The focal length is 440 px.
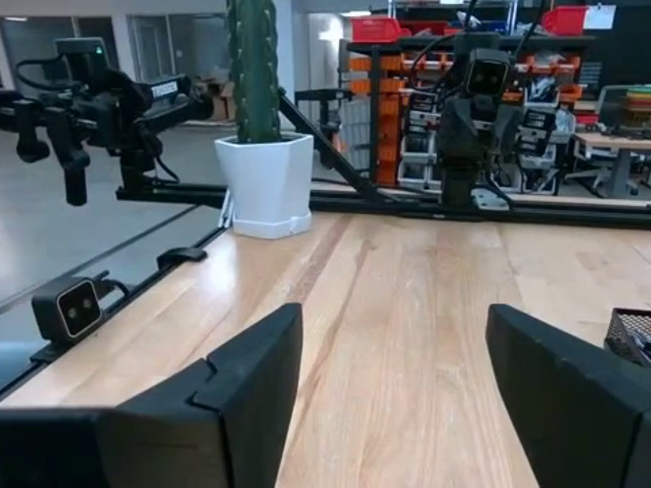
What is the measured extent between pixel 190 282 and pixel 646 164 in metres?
4.82

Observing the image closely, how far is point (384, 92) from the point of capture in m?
2.54

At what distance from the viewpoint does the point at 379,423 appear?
310 millimetres

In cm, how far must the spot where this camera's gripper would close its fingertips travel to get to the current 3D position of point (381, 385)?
26.0

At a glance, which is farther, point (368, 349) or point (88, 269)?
point (88, 269)

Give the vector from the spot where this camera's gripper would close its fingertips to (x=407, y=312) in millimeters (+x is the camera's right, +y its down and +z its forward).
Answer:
(69, 52, 344)

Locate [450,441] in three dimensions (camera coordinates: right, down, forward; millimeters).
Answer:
(86, 135, 294)

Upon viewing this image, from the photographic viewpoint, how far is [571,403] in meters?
0.07

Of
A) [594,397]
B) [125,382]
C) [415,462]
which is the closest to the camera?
[594,397]

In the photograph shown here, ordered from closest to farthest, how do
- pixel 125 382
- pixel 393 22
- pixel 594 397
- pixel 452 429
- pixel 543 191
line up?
1. pixel 594 397
2. pixel 452 429
3. pixel 125 382
4. pixel 543 191
5. pixel 393 22

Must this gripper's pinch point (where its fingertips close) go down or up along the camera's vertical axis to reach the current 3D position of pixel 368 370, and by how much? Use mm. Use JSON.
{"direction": "down", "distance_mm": 87}

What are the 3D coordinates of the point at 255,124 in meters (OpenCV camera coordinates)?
(-0.097, -0.168, 0.620)

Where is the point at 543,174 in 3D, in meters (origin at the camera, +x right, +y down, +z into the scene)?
(1.107, -0.355, 2.156)

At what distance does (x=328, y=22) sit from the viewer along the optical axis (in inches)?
193.63

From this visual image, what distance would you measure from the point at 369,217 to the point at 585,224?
0.35 meters

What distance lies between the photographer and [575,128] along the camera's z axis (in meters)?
2.12

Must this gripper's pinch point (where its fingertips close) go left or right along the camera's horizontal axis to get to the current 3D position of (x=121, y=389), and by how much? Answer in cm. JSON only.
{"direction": "left", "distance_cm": 17.8}

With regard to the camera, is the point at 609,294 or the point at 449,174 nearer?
the point at 609,294

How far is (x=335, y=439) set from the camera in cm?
29.9

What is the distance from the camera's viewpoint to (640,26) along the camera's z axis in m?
3.85

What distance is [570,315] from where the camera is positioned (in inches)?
17.25

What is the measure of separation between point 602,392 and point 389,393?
295mm

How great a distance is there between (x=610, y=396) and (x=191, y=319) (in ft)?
1.41

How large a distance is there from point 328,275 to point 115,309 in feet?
0.77

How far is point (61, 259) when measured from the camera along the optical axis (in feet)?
8.81

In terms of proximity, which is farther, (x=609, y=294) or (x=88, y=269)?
(x=88, y=269)

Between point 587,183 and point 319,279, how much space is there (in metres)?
3.79
